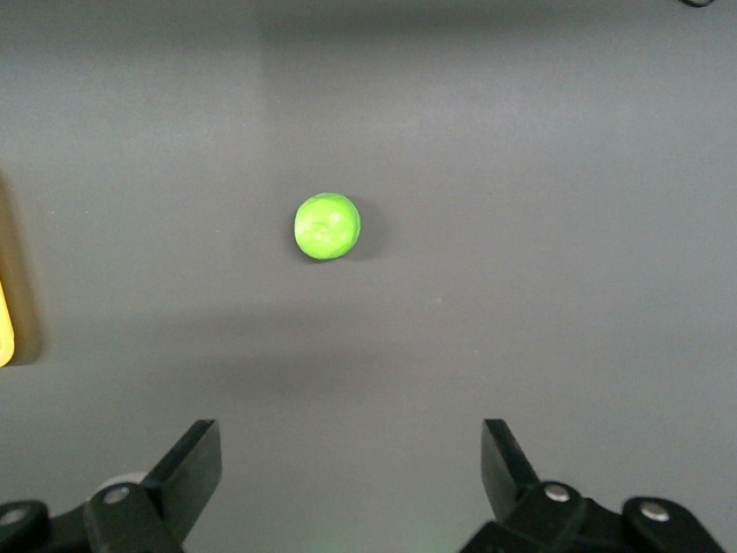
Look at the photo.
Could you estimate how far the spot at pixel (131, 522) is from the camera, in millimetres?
98 mm
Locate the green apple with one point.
(327, 227)
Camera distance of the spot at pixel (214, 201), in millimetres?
549 mm
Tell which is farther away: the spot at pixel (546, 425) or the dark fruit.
I can't find the dark fruit in this picture.
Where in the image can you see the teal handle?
I can't tell, because I don't see any teal handle.
